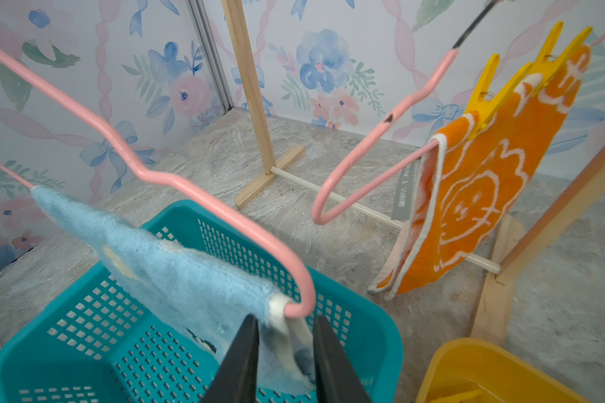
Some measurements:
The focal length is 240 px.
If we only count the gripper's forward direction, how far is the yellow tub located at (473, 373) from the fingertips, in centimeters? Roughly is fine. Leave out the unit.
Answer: 8
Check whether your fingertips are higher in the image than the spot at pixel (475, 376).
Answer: yes
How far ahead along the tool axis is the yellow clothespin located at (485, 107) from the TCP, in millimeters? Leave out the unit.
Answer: 125
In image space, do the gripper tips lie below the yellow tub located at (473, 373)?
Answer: no
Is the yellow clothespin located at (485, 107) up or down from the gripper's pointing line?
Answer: up
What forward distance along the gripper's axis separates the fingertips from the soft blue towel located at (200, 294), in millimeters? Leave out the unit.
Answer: 19
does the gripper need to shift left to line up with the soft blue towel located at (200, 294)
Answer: yes
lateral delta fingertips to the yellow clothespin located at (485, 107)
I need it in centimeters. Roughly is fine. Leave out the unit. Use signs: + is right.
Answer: 15
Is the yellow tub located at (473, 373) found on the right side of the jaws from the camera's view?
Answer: yes
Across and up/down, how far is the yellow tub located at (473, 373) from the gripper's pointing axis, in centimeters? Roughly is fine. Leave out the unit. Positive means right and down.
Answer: 19, 18
